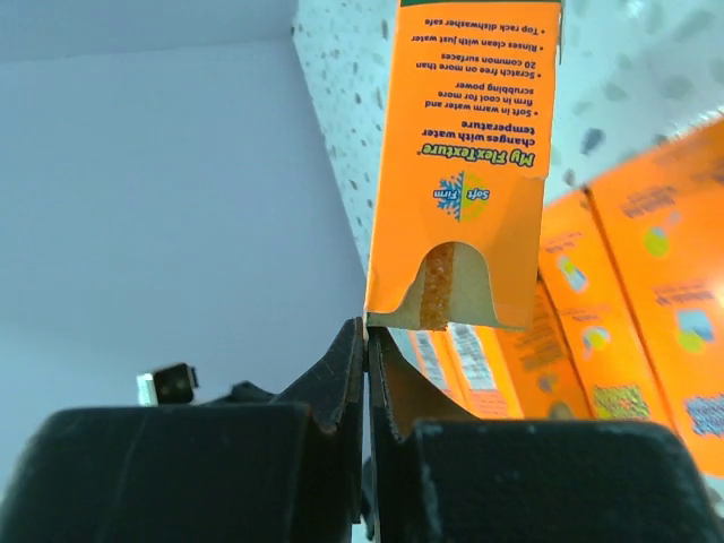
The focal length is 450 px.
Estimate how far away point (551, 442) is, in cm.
3.2
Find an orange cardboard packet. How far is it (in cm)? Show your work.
Position in the image: (466, 149)
Opposite edges: (382, 153), (546, 172)
Size in the image = √((546 - 382)² + (172 - 153)²) = 165 px
Physical size ≈ 4.4 cm
Depth = focal length · physical size / size in the image = 450 · 4.4 / 165 = 12.0 cm
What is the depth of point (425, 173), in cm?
12.2
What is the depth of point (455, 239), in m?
0.121
